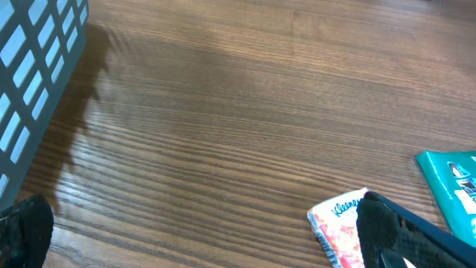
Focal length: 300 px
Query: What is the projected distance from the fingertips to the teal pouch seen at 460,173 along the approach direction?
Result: around 15.3 centimetres
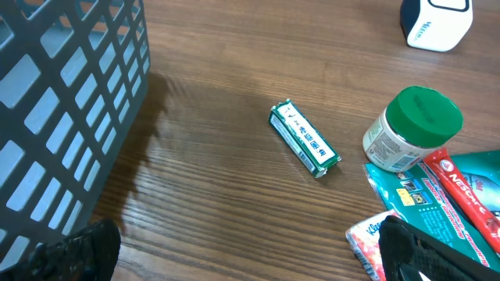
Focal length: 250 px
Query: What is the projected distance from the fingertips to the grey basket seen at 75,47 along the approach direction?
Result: around 9.6 centimetres
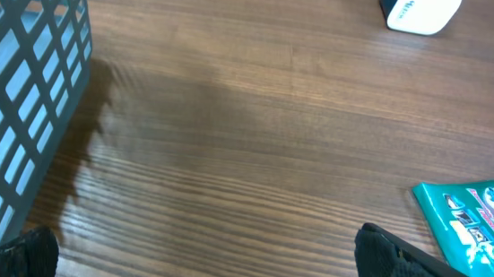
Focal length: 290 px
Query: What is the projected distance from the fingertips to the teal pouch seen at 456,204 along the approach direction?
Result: around 15.3 centimetres
